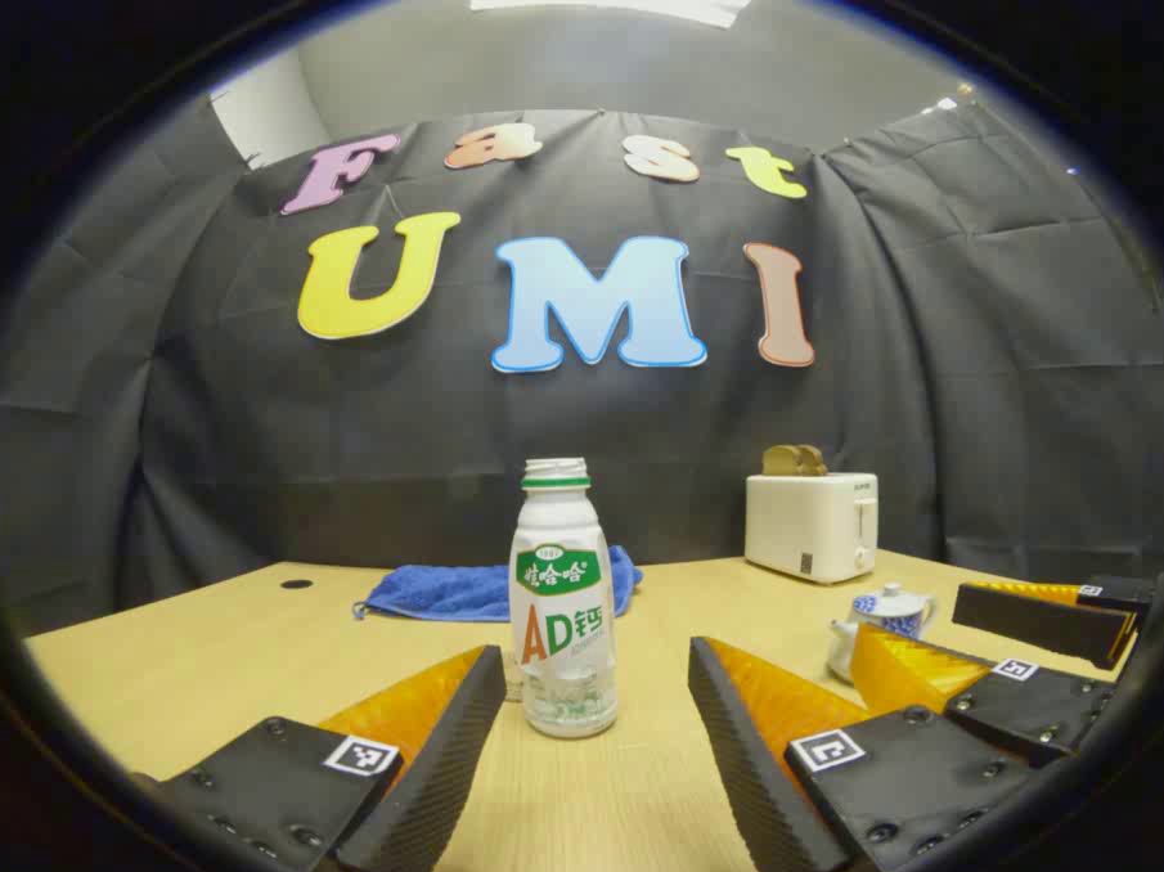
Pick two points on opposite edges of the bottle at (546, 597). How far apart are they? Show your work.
Physical size ≈ 5.9 cm
Edges: (509, 599), (612, 596)
Size in pixels = sqrt((612 - 509)^2 + (599 - 596)^2) = 103 px
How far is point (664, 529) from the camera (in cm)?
68.5
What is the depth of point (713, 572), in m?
0.611
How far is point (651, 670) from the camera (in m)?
0.314
